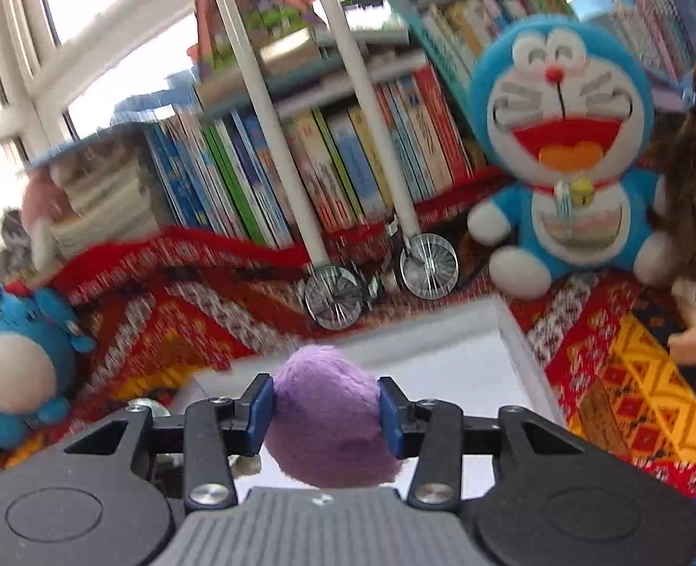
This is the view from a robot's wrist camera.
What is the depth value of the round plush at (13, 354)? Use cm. 38.0 centimetres
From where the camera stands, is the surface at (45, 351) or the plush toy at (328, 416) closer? The plush toy at (328, 416)
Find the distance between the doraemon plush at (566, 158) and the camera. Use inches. 10.4 inches
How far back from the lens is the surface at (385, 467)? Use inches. 4.8 inches
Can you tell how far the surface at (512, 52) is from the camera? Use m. 0.248 metres
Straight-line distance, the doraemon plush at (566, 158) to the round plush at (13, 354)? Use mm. 681 millimetres
